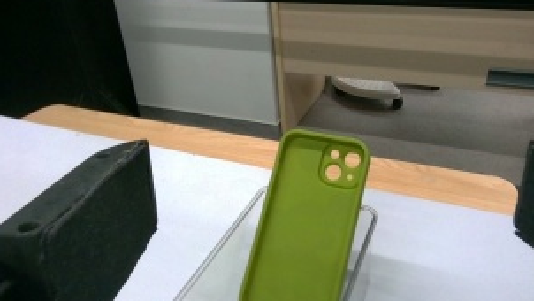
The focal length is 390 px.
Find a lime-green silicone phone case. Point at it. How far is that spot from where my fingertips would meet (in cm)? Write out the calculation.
Where the fingertips would meet: pixel (330, 151), depth ~ 11.2 cm
Lime-green silicone phone case: pixel (294, 278), depth ~ 29.2 cm
Forward = object depth - fingertip depth = 29.2 - 11.2 = 18.0 cm
Right of the fingertips ~ -1.3 cm
Down from the fingertips ~ 10.8 cm
Straight-line distance = sqrt(forward**2 + right**2 + down**2) = sqrt(18.0**2 + (-1.3)**2 + 10.8**2) = 21.0 cm
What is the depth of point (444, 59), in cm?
134.8
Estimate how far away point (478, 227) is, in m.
0.372
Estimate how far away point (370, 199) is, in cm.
41.7
